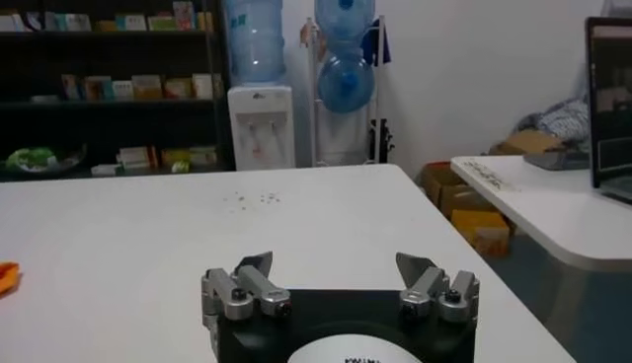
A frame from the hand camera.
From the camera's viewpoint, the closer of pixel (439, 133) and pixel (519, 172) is pixel (519, 172).
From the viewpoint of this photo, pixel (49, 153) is 65.2 inches away.
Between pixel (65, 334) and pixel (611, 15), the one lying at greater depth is pixel (611, 15).
